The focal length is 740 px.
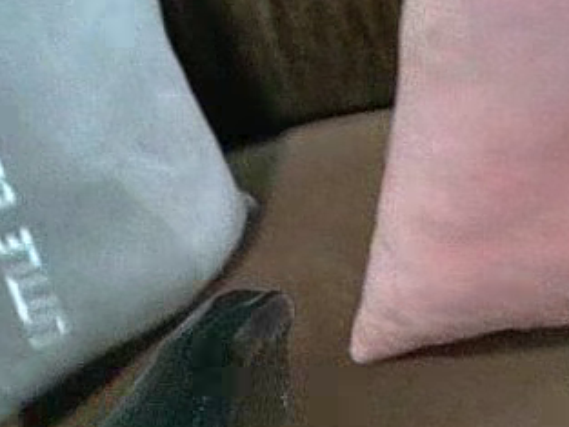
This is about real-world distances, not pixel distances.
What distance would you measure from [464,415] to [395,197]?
14.9 centimetres

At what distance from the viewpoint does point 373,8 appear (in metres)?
0.669

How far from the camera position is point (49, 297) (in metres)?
0.478

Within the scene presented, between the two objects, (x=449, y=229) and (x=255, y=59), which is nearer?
(x=449, y=229)

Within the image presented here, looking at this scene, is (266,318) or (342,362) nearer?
(266,318)

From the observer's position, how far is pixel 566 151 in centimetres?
37.0

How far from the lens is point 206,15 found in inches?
25.96

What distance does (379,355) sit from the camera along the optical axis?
1.597 feet

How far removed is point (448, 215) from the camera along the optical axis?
1.334ft

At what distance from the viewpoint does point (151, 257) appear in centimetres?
51.2

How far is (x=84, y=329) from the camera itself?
0.493 meters

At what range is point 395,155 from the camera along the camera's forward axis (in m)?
0.417

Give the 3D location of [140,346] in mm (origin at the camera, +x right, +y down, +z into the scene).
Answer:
(-101, 96, 540)

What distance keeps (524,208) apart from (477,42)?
10.0 cm

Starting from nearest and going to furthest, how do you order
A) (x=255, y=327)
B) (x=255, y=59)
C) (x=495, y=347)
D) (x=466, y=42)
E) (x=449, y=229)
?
(x=255, y=327) < (x=466, y=42) < (x=449, y=229) < (x=495, y=347) < (x=255, y=59)

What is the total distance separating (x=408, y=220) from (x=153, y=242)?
183 millimetres

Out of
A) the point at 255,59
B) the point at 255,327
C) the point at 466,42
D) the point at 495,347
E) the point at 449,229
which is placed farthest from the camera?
the point at 255,59

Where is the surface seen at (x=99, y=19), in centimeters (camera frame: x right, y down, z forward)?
(-11.3, -11.9, 47.9)

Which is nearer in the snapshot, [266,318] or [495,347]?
[266,318]

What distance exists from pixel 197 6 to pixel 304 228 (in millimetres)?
217

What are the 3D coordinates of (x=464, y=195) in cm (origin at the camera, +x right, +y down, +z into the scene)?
(9.9, -0.9, 39.6)

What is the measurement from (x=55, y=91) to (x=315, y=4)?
0.935 ft

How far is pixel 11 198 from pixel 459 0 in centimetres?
28.5
